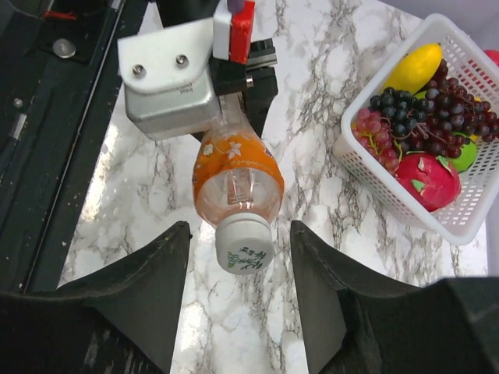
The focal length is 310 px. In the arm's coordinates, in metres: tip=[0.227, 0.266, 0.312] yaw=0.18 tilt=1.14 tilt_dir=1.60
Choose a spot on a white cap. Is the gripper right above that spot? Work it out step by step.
White cap: pixel (243, 235)
Going straight down, the gripper lands at: (239, 229)
Error right in the image ~ 0.000 m
Error up in the image ~ -0.003 m
Image right, in the arm's axes = (cos(yaw), sin(yaw)) = (cos(0.18), sin(0.18)) = (0.984, 0.179)
Image up, in the arm's axes = (-sin(yaw), cos(yaw)) = (-0.179, 0.984)
Move = error right * image right + error up * image up = 0.000 * (0.984, 0.179) + (-0.003) * (-0.179, 0.984) = (0.001, -0.003) m
New position = tip + move = (0.227, 0.266) + (0.001, -0.003) = (0.228, 0.263) m
Length of the move = sqrt(0.001**2 + (-0.003)**2) = 0.003 m
Lined up (within 0.02 m)? 0.003 < 0.02, so yes
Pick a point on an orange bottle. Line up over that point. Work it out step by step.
Orange bottle: pixel (238, 182)
Going straight down, the gripper lands at: (239, 229)
Error right in the image ~ 0.003 m
Error up in the image ~ 0.027 m
Image right, in the arm's axes = (cos(yaw), sin(yaw)) = (cos(0.18), sin(0.18)) = (0.984, 0.179)
Image up, in the arm's axes = (-sin(yaw), cos(yaw)) = (-0.179, 0.984)
Move = error right * image right + error up * image up = 0.003 * (0.984, 0.179) + 0.027 * (-0.179, 0.984) = (-0.002, 0.027) m
New position = tip + move = (0.227, 0.266) + (-0.002, 0.027) = (0.225, 0.293) m
Length of the move = sqrt((-0.002)**2 + 0.027**2) = 0.027 m
Lined up already (within 0.02 m)? 0.027 >= 0.02, so no
